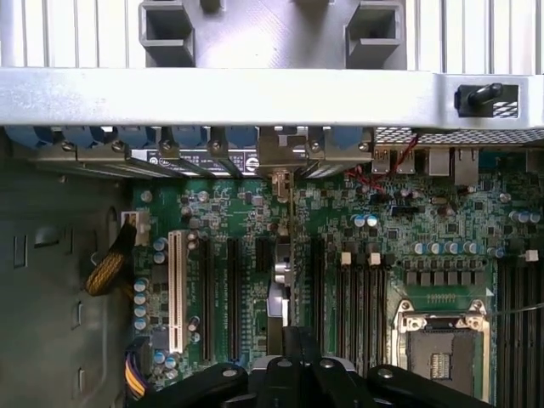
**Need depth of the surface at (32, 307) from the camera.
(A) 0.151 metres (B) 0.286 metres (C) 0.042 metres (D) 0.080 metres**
(A)

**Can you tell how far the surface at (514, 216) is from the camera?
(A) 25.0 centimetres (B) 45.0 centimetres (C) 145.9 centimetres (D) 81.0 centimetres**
(A)

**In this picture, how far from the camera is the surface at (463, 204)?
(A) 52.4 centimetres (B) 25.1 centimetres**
(B)

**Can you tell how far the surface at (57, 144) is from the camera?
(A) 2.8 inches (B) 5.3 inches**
(B)

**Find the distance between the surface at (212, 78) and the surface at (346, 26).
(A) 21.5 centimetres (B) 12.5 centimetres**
(A)

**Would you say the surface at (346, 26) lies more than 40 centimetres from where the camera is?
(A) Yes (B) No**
(B)

